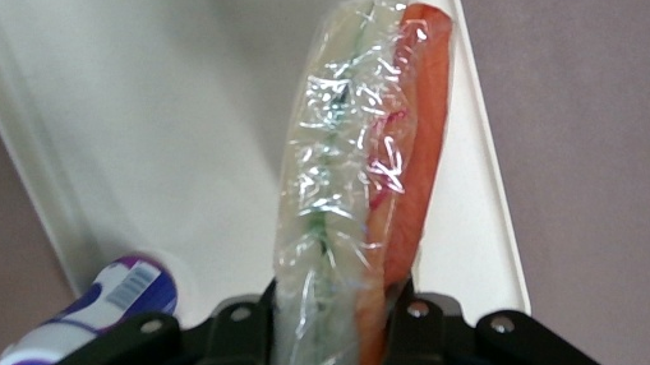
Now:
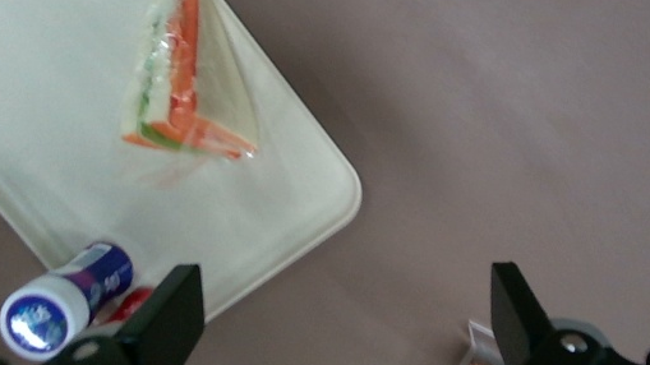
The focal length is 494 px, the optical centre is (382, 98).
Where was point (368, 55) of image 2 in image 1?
[615, 169]
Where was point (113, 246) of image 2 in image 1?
[162, 272]
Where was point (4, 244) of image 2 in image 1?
[10, 208]
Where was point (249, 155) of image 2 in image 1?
hidden
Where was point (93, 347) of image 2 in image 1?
on the gripper
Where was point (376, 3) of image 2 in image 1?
out of view
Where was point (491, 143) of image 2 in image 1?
out of view
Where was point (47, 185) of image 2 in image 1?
[97, 160]
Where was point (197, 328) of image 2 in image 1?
on the gripper
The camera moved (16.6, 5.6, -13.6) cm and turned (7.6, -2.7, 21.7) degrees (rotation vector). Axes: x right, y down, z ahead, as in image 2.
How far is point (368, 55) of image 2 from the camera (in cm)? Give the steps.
Same point in image 1: (615, 169)
Lens distortion: small
Without the rotation = (615, 169) rotated by (-7.6, 2.7, -21.7) degrees = (671, 138)
Shift in x = 671 - 368 = 303 px
Pixels from centre = 671 - 382 = 289 px
Depth = (focal length * move right - pixels from centre * move ahead) / shift = (494 * 16.6 - 289 * (-13.6)) / 303 = (8200.4 - (-3930.4)) / 303 = 12130.8 / 303 = 40.0 cm
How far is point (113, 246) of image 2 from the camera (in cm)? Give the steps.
Same point in image 1: (162, 272)
Lens distortion: small
Without the rotation = (162, 272) rotated by (-7.6, 2.7, -21.7) degrees = (271, 415)
Shift in y = 415 - 246 = 169 px
Pixels from centre = 415 - 98 = 317 px
Depth = (focal length * move down - pixels from centre * move ahead) / shift = (494 * 5.6 - 317 * (-13.6)) / 169 = (2766.4 - (-4311.2)) / 169 = 7077.6 / 169 = 41.9 cm
